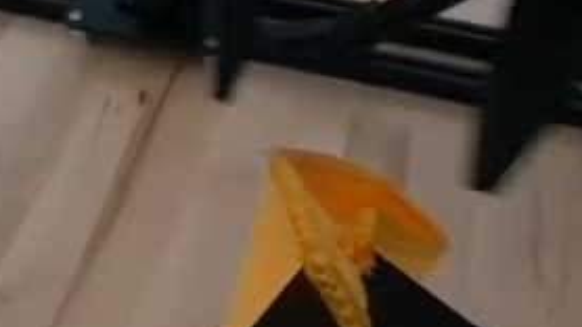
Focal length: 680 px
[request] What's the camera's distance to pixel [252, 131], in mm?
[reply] It's roughly 489mm from the lens.
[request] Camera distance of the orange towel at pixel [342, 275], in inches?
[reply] Estimated at 3.7in.
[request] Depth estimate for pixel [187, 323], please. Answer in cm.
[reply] That's 38.9cm.
